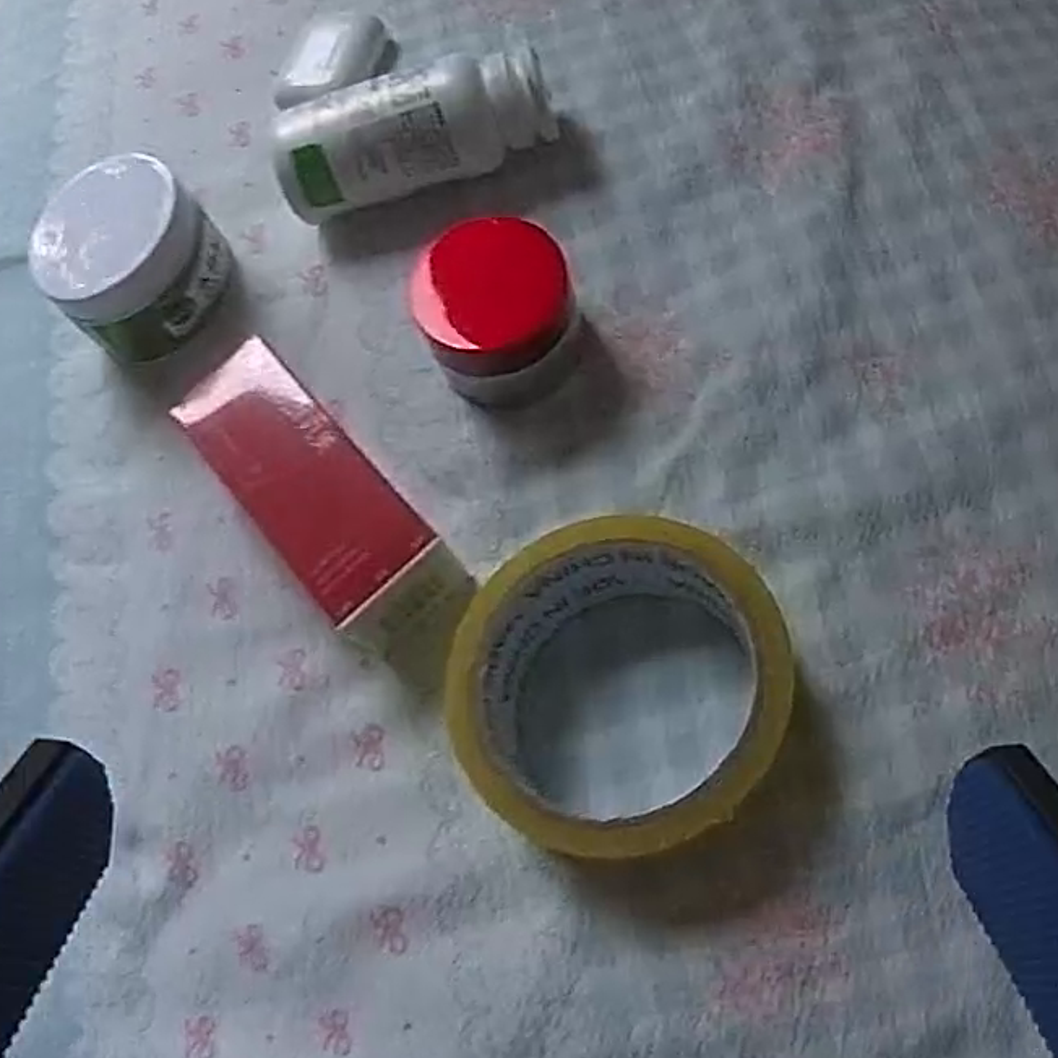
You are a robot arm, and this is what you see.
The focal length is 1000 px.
Query: the tape how wide
[centimeters]
Result: 9.4
Query: the red-lidded tin how wide
[centimeters]
Result: 5.0
Query: How far into the scene is the red-lidded tin, counting from the camera (centimeters)?
Result: 31.6
Query: If I'm looking through this camera, how far away is the white bottle at (380, 140) (centimeters)?
Result: 35.0
